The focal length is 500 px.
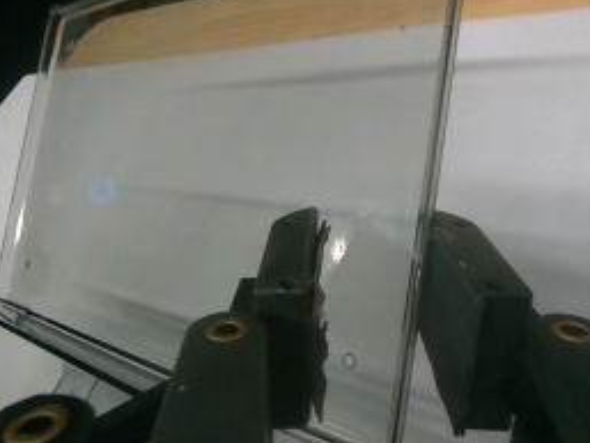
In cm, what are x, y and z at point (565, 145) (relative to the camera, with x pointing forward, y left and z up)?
(16.4, -9.2, 2.6)

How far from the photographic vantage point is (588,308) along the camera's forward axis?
0.438ft

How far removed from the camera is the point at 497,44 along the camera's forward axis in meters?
0.20

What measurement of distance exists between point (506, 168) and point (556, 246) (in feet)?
0.12

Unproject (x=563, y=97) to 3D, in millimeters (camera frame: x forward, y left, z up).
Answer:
(174, -97, 45)

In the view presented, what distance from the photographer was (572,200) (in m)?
0.15

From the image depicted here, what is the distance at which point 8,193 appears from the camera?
0.36 m

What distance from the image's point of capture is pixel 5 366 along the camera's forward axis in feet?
0.83

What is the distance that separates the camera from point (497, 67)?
0.647ft

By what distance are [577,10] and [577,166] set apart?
0.08 m

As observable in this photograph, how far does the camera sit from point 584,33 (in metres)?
0.18

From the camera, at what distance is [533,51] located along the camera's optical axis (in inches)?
7.56

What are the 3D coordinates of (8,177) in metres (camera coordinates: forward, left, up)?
(0.380, 0.212, 0.032)

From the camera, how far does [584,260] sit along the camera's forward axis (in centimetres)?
14.1

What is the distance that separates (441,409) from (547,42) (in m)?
0.15

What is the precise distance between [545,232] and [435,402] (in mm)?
62
